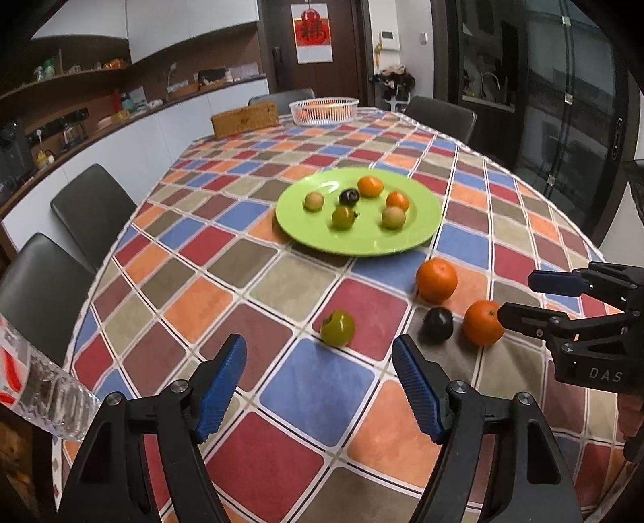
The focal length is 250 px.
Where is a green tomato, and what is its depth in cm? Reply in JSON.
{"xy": [338, 327], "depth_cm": 18.3}
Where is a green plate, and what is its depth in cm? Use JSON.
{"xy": [312, 229], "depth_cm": 28.8}
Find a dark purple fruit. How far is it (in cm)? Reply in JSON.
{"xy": [437, 329], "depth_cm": 17.8}
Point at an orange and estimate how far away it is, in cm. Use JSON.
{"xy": [437, 276], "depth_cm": 19.7}
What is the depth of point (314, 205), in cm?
31.8
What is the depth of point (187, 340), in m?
0.209
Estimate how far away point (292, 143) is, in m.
0.603
